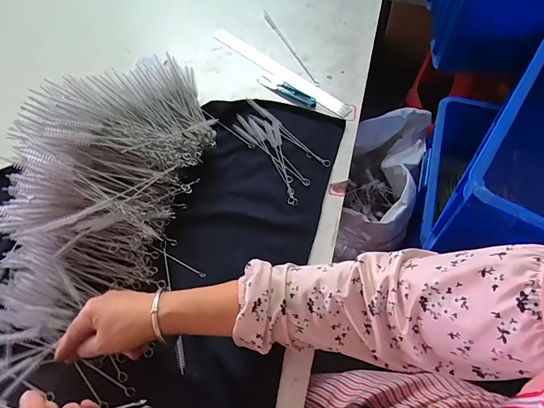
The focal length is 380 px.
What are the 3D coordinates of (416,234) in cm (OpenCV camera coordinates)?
(33.5, 7.1, 87.5)

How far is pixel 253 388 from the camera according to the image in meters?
0.408

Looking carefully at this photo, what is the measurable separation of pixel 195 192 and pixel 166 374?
0.238 meters

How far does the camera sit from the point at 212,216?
52.6cm

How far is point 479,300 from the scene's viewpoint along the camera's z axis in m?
0.261

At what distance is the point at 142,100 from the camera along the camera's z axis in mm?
540

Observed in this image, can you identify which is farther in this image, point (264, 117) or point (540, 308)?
point (264, 117)

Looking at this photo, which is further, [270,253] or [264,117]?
[264,117]

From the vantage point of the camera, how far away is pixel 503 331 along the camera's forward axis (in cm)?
24.7

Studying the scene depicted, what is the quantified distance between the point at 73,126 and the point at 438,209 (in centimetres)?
80.4

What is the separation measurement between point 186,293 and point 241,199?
0.191 metres

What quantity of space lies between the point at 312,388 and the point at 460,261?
0.865ft

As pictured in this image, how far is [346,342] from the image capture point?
0.343m

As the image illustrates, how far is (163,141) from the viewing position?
1.675 feet

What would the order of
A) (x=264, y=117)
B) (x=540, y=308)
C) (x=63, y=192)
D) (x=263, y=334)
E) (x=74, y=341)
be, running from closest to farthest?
(x=540, y=308)
(x=263, y=334)
(x=74, y=341)
(x=63, y=192)
(x=264, y=117)

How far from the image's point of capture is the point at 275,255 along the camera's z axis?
495 mm

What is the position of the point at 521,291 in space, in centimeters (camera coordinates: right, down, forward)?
(16.0, 5.6, 24.2)

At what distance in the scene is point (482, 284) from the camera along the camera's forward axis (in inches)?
10.35

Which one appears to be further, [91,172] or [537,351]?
[91,172]

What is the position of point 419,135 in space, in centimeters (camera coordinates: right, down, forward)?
(38.1, -17.8, 97.2)

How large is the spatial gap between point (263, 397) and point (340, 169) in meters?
0.326

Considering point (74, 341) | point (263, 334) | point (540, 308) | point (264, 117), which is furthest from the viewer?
point (264, 117)

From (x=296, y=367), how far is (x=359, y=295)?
14.6 centimetres
